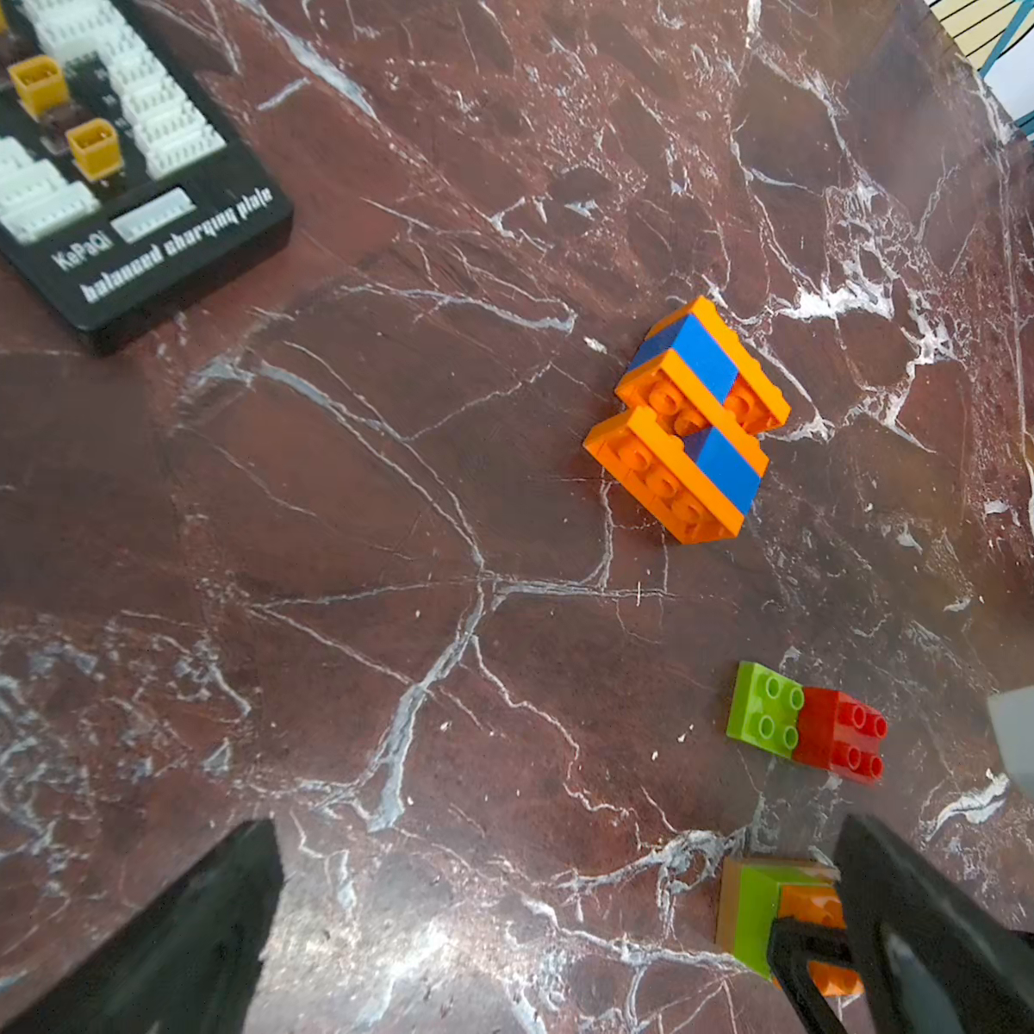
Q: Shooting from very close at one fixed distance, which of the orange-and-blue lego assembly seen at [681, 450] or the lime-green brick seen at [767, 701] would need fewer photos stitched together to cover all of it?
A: the lime-green brick
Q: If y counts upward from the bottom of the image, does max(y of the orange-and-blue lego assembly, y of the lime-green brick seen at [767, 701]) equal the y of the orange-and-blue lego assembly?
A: yes
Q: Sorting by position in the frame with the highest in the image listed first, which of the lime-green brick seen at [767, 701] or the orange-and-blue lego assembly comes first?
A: the orange-and-blue lego assembly
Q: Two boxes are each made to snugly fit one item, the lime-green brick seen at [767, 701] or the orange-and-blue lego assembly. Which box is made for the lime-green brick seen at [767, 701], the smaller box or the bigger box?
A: the smaller box
